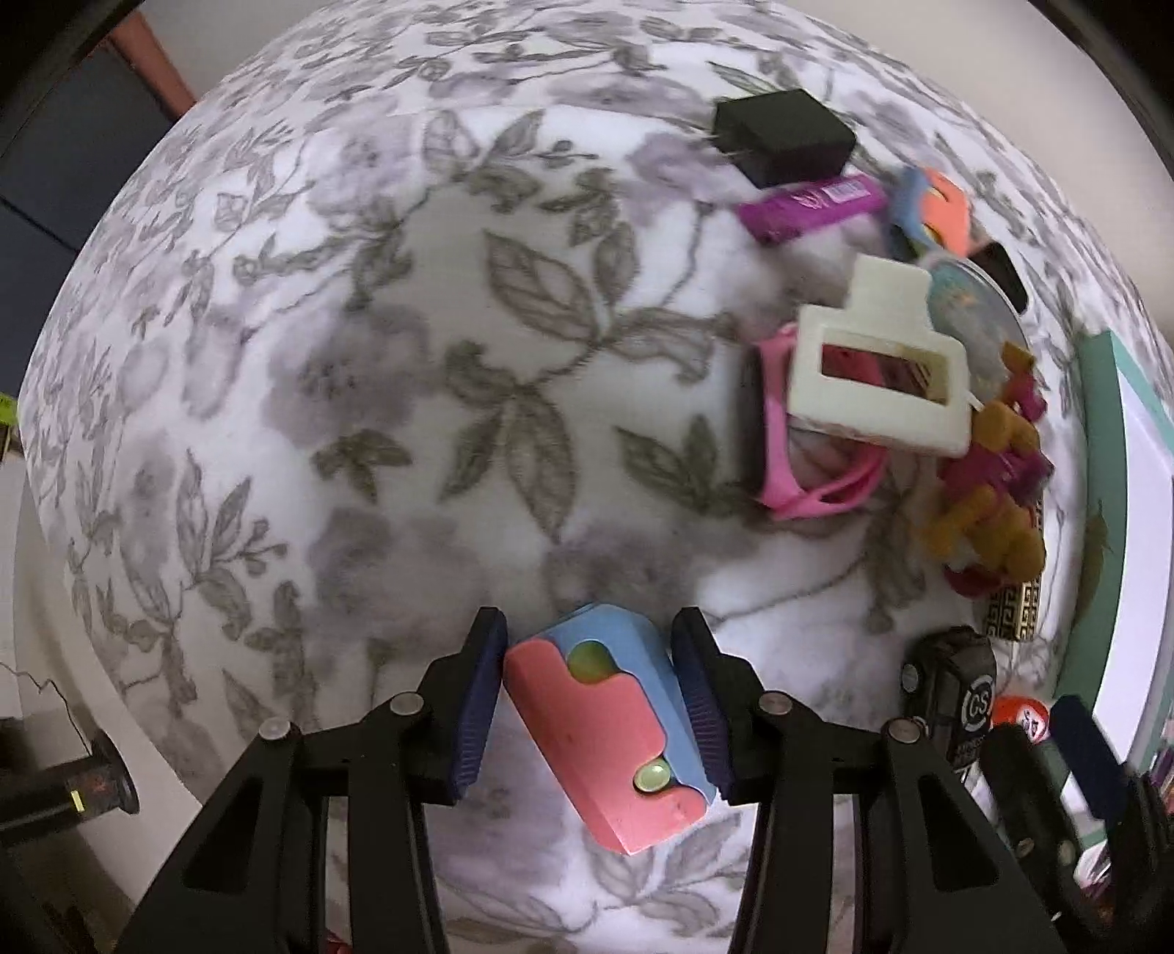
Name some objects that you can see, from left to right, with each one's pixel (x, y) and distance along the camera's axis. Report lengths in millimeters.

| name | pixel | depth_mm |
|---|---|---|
| blue and orange object | [597, 690] | 105 |
| pink plastic frame | [781, 493] | 114 |
| purple packet | [784, 216] | 131 |

